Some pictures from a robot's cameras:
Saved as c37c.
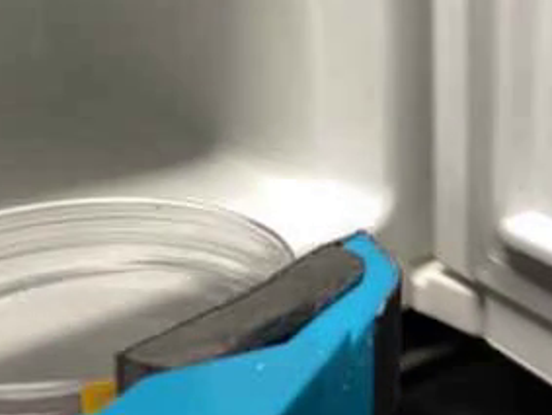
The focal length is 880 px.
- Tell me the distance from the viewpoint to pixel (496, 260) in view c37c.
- Approximately 0.254 m
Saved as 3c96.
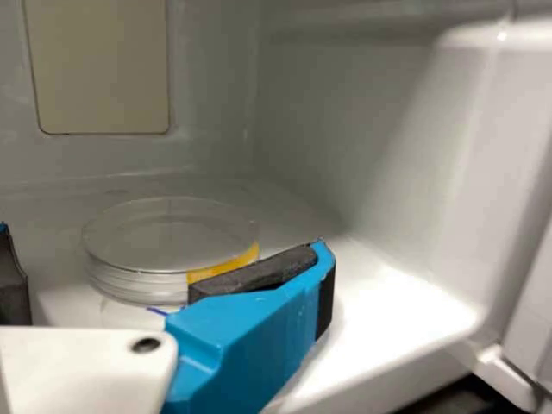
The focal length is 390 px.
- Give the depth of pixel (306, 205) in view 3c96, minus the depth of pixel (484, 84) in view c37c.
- 0.095 m
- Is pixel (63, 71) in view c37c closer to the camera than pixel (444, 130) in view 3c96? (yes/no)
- No
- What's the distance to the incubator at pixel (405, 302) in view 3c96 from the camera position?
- Approximately 0.211 m
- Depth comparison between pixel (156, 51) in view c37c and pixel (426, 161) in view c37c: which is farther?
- Pixel (156, 51) in view c37c
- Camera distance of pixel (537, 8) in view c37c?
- Approximately 0.224 m
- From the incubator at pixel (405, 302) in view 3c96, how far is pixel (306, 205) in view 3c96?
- Approximately 0.146 m
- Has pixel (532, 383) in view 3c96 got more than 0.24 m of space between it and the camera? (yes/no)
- No
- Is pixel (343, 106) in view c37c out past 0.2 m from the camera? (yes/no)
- Yes
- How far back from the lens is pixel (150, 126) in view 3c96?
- Approximately 0.382 m
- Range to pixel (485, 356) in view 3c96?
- Approximately 0.200 m
